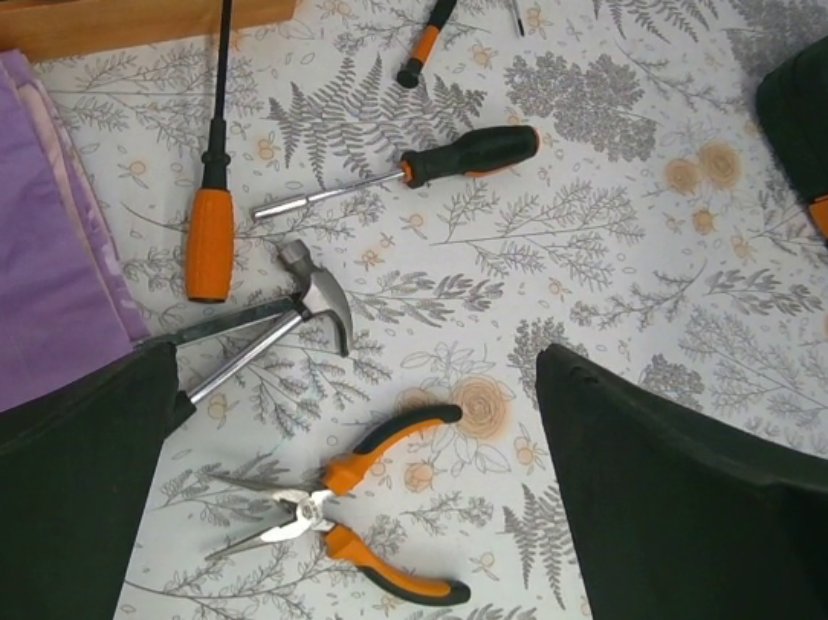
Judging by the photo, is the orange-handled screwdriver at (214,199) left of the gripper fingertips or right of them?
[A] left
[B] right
A
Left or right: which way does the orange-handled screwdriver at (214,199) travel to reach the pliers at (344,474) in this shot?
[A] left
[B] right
B
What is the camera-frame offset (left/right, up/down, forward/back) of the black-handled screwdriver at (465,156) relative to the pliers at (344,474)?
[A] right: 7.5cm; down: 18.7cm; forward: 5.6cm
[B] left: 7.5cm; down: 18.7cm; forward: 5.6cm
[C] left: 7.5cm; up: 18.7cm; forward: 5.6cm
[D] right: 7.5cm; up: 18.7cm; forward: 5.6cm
D
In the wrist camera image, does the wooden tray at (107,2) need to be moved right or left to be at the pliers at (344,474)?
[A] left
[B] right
B
